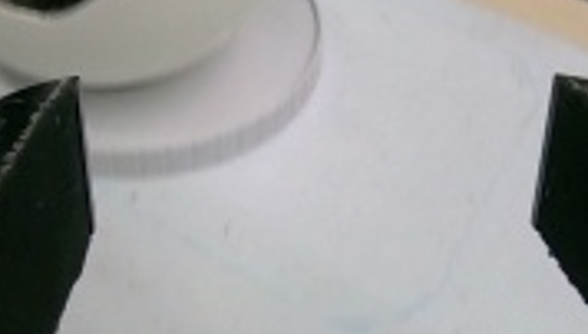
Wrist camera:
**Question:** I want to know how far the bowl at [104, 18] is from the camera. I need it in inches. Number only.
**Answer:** 8.9

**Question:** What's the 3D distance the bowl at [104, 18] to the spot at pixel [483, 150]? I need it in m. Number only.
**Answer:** 0.164

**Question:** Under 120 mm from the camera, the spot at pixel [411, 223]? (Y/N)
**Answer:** N

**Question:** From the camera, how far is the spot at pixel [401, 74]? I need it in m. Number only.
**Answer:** 0.330

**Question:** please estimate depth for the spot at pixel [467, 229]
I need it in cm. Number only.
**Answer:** 27.4

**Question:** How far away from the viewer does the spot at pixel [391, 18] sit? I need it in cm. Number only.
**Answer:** 35.8

